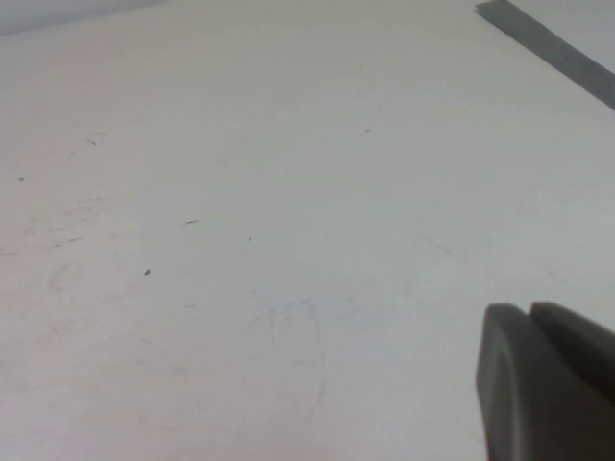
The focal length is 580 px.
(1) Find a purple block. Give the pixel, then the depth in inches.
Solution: I can't find the purple block in this picture.
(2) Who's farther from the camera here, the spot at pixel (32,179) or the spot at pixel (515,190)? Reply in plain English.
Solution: For the spot at pixel (32,179) versus the spot at pixel (515,190), the deeper object is the spot at pixel (32,179).
